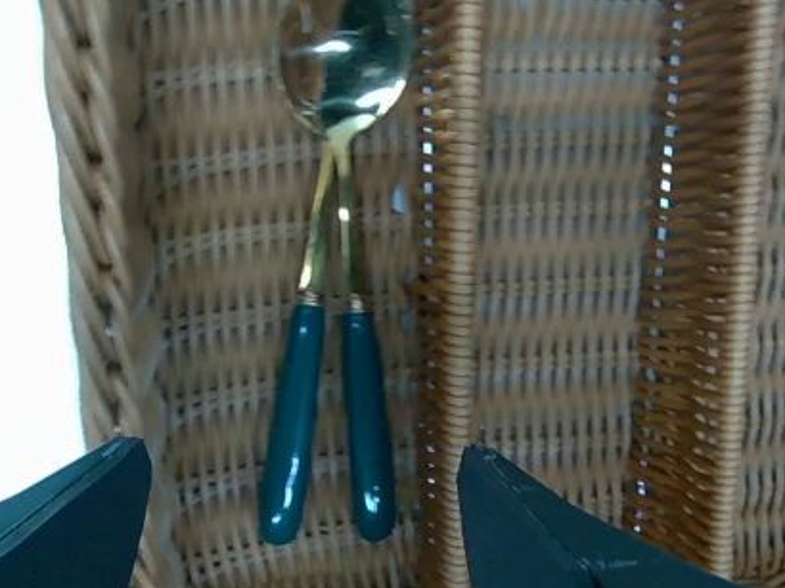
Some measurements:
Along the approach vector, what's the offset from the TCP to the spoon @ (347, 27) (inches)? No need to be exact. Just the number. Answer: 5
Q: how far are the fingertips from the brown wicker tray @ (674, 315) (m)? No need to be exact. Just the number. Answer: 0.17
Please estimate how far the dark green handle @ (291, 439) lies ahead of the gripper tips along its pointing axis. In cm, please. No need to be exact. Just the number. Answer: 6
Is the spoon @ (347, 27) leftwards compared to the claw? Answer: No
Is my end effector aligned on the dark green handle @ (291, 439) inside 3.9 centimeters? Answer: No
